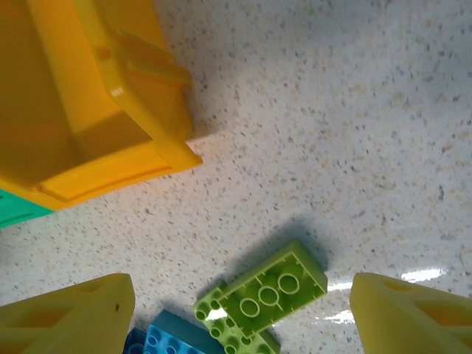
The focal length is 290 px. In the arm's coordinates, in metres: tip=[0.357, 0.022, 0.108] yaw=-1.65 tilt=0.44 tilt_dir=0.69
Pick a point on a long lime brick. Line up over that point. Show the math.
Long lime brick: pixel (268, 291)
Where the gripper would land: (288, 211)
Error right in the image ≈ -0.009 m
Error up in the image ≈ -0.049 m
Image right, in the arm's axes = (cos(yaw), sin(yaw)) = (cos(-1.65), sin(-1.65)) = (-0.079, -0.997)
Image up, in the arm's axes = (-sin(yaw), cos(yaw)) = (0.997, -0.079)
Move = error right · image right + error up · image up = -0.009 · (-0.079, -0.997) + (-0.049) · (0.997, -0.079) = (-0.048, 0.013) m
Target = tip + move = (0.357, 0.022) + (-0.048, 0.013) = (0.309, 0.035) m
Length of the move = √((-0.048)² + 0.013²) = 0.050 m
Already lined up (within 0.02 m)? 0.050 ≥ 0.02, so no
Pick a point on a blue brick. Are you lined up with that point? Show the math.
Blue brick: pixel (177, 335)
Where the gripper would land: (288, 211)
Error right in the image ≈ -0.078 m
Error up in the image ≈ -0.097 m
Image right, in the arm's axes = (cos(yaw), sin(yaw)) = (cos(-1.65), sin(-1.65)) = (-0.079, -0.997)
Image up, in the arm's axes = (-sin(yaw), cos(yaw)) = (0.997, -0.079)
Move = error right · image right + error up · image up = -0.078 · (-0.079, -0.997) + (-0.097) · (0.997, -0.079) = (-0.091, 0.085) m
Target = tip + move = (0.357, 0.022) + (-0.091, 0.085) = (0.266, 0.107) m
Length of the move = √((-0.091)² + 0.085²) = 0.125 m
Lined up (within 0.02 m)? 0.125 ≥ 0.02, so no
